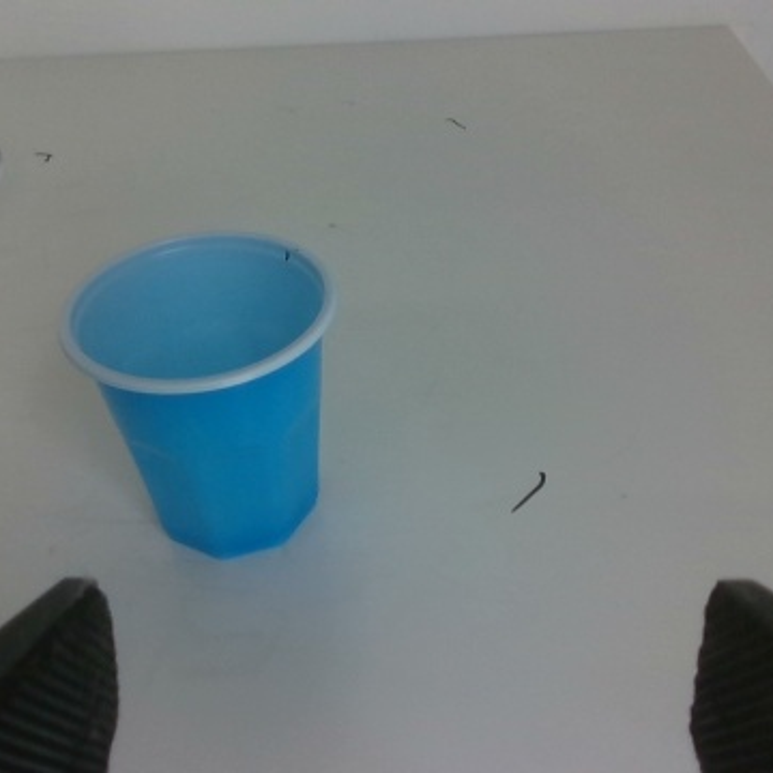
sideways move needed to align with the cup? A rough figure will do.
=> Just about 56 millimetres left.
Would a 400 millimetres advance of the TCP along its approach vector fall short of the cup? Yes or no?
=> no
